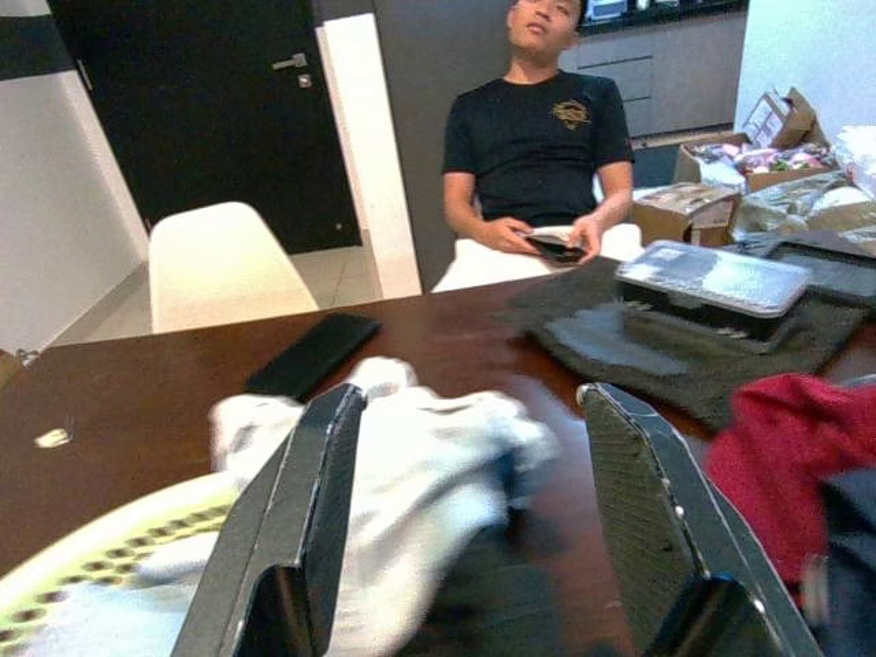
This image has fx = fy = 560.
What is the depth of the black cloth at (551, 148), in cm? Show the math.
Physical span ≈ 42.4 cm
Edges: (444, 162), (629, 139)
Apparent span = √((629 - 444)² + (162 - 139)²) = 186 px
Distance from the camera = focal length × physical span / apparent span = 560 × 42.4 / 186 = 127.7 cm
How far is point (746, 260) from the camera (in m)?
0.549
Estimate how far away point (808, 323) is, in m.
0.520
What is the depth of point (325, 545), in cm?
7.8
